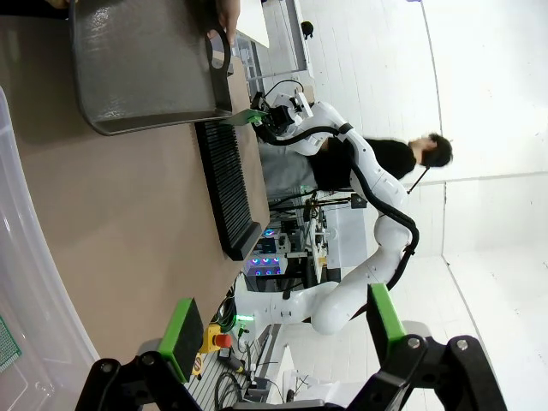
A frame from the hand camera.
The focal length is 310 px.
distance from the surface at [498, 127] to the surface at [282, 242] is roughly three hundred fifty-eight centimetres
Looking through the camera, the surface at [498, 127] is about three hundred fifty-seven centimetres away.
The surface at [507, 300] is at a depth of three hundred fifteen centimetres.
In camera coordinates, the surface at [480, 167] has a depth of three hundred eighty-five centimetres.
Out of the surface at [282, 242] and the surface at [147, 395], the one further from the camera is the surface at [282, 242].
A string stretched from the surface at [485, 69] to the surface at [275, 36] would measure two hundred ninety-nine centimetres.
